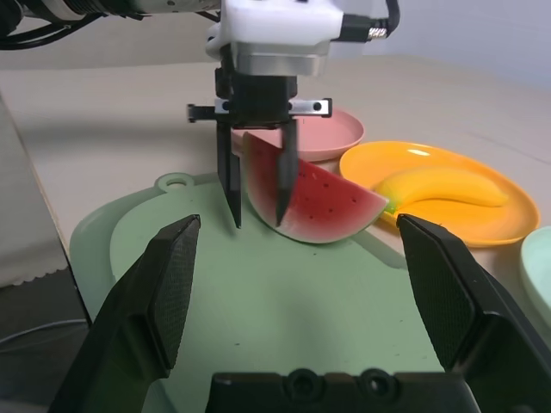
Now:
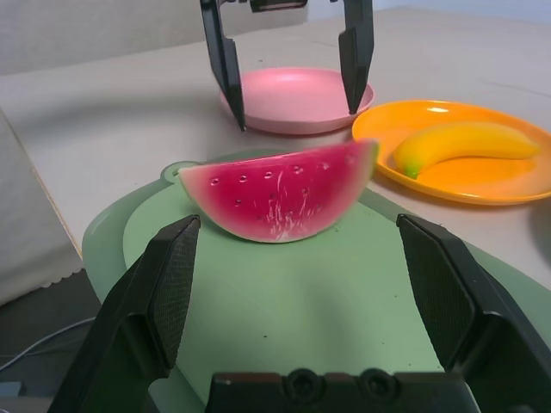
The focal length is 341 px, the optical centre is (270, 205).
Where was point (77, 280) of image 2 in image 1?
[51, 280]
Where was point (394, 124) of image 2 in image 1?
[380, 161]
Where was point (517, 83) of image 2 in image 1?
[496, 137]
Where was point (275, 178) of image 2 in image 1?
moved
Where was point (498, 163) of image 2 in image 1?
[471, 208]
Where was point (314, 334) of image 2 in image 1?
[283, 347]
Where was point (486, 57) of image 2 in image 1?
[471, 109]
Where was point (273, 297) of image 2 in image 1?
[248, 309]
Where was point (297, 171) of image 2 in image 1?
moved
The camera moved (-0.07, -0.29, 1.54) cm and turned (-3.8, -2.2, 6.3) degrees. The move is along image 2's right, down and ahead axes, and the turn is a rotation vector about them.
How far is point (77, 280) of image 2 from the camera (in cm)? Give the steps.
Same point in image 1: (51, 280)
Lens distortion: small
With the camera's turn undone = (51, 280) rotated by (3.8, 2.2, -6.3) degrees = (80, 277)
Disparity in x = 80 - 77 = 3 px, too small to triangulate
Estimated depth ≈ 114.4 cm
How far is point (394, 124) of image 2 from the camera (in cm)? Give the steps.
Same point in image 1: (380, 161)
Lens distortion: small
With the camera's turn undone = (380, 161) rotated by (3.8, 2.2, -6.3) degrees = (389, 124)
Disparity in x = 389 - 394 = -5 px, too small to triangulate
Estimated depth ≈ 37.2 cm
